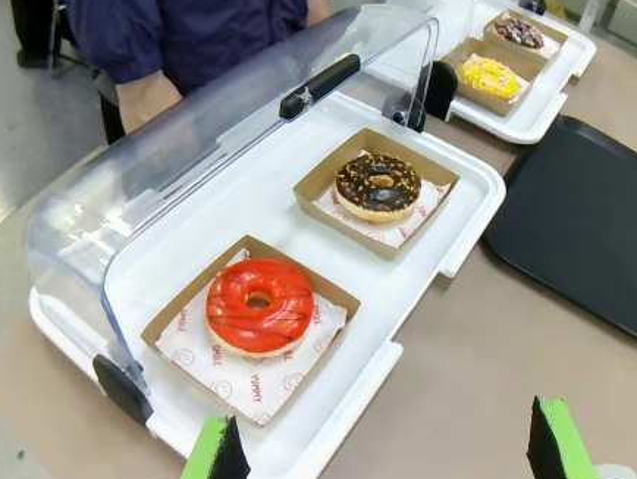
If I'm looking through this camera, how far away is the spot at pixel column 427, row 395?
Looks like 0.444 m.

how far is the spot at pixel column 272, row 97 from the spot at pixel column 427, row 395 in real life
Best guess: 0.286 m.

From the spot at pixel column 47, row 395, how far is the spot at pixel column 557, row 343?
I'd say 0.489 m.

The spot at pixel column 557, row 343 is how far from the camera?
0.487 m from the camera.

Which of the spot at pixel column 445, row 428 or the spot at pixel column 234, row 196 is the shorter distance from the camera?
Going with the spot at pixel column 445, row 428.

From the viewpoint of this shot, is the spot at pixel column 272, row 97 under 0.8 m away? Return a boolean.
True

